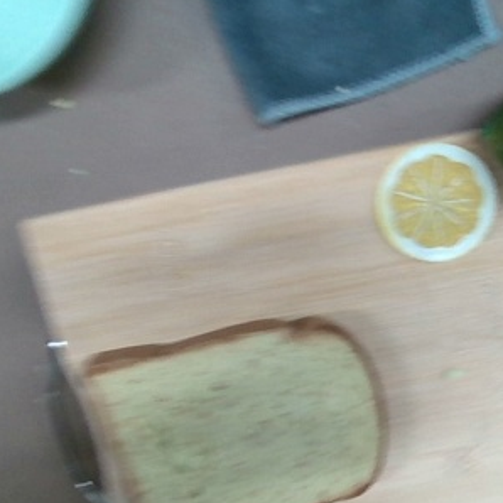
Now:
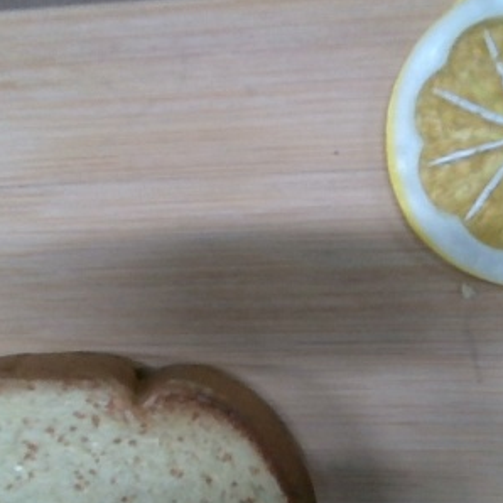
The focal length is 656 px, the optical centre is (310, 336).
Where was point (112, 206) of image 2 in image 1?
[266, 256]
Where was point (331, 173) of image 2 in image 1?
[356, 228]
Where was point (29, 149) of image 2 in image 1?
[226, 237]
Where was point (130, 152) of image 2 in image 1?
[271, 232]
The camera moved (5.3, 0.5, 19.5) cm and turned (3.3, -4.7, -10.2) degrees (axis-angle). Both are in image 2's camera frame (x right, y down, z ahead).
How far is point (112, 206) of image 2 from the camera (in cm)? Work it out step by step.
Same point in image 1: (266, 256)
Lens distortion: small
With the camera's turn undone = (266, 256) rotated by (-3.3, 4.7, 10.2) degrees = (331, 292)
Parallax in x = 331 - 112 = 219 px
Pixels from centre = 331 - 310 = 21 px
Depth = (focal length · move right - pixels from centre · move ahead) / parallax = (656 · 5.3 - 21 · 19.5) / 219 = (3476.8 - 409.5) / 219 = 3067.3 / 219 = 14.0 cm
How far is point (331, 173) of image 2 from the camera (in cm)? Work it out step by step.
Same point in image 1: (356, 228)
Lens distortion: small
With the camera's turn undone = (356, 228) rotated by (-3.3, 4.7, 10.2) degrees = (425, 280)
Parallax in y = 280 - 173 = 107 px
Pixels from centre = 280 - 336 = -56 px
Depth = (focal length · move down - pixels from centre · move ahead) / parallax = (656 · 0.5 - (-56) · 19.5) / 107 = (328 - (-1092)) / 107 = 1420 / 107 = 13.3 cm
